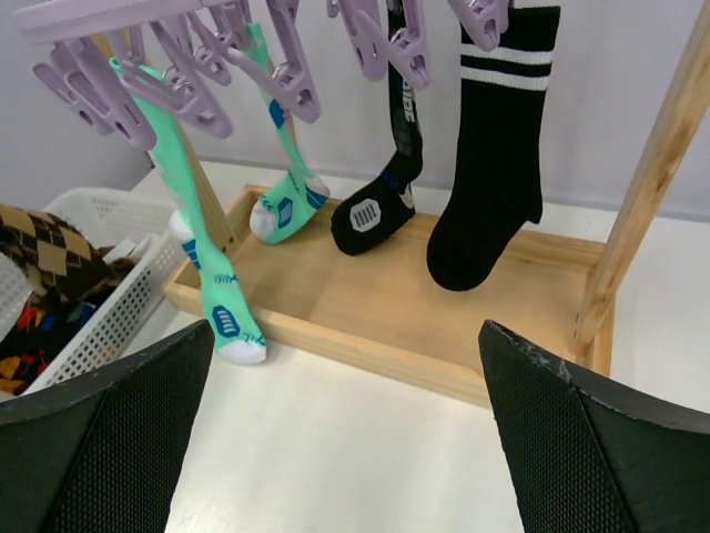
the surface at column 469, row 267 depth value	48.6 cm
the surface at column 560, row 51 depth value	54.1 cm
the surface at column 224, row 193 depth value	82.3 cm
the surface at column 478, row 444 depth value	45.7 cm
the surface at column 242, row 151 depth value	89.0 cm
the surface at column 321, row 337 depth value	51.7 cm
